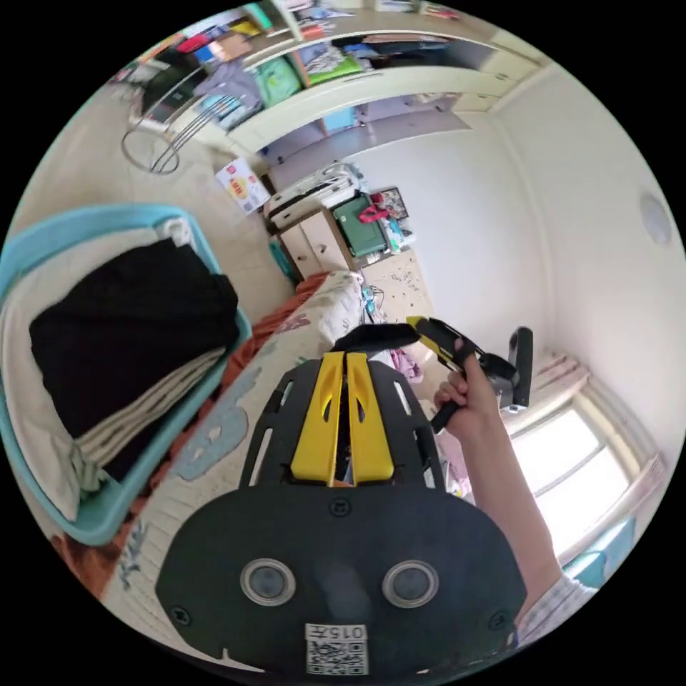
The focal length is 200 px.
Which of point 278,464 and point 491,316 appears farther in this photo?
point 491,316

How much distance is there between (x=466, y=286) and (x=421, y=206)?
970mm

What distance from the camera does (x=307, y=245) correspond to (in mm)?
1308

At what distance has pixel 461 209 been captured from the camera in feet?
5.001

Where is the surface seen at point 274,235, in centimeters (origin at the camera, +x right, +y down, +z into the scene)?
(-53.5, -85.5, 131.1)

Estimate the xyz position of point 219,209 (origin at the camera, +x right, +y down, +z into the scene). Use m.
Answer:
(-0.710, -0.785, 0.829)

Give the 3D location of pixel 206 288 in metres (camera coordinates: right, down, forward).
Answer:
(-0.242, -0.106, 0.290)

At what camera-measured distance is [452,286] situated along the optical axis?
6.295 feet

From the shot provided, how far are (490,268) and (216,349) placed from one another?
2.508 m

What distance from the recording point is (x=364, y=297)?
1368 mm

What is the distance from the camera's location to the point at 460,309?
2.022 metres

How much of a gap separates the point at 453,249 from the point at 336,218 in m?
1.229

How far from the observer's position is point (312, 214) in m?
1.224

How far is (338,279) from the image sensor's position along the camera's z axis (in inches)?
47.52

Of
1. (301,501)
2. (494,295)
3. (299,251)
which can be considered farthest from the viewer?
(494,295)

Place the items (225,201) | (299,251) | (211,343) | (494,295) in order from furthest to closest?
(494,295) → (299,251) → (225,201) → (211,343)

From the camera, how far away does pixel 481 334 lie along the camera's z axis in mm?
2137

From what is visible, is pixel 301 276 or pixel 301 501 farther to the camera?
pixel 301 276

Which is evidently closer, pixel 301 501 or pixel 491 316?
pixel 301 501

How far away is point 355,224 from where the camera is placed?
4.696 ft

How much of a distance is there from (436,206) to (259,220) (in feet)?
5.389

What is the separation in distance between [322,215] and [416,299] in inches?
48.17

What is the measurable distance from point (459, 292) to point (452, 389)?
2.151m
